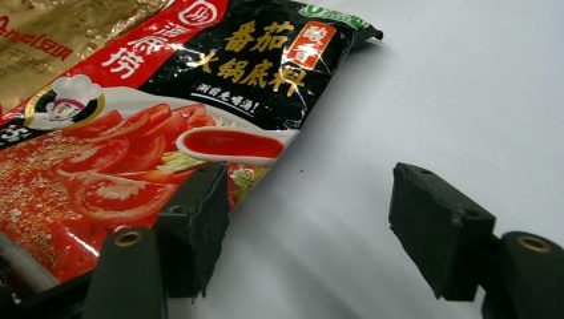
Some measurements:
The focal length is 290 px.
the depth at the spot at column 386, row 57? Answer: 19.4 centimetres, roughly.
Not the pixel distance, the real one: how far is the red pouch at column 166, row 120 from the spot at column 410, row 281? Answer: Best guess: 13.3 centimetres.
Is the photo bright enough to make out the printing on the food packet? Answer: Yes, the scene is lit well enough for the large printed characters to be clearly visible.
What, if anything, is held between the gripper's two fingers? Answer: Nothing; the gap is empty
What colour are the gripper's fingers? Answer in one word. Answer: Black
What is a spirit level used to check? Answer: It checks whether a surface is exactly horizontal or vertical.
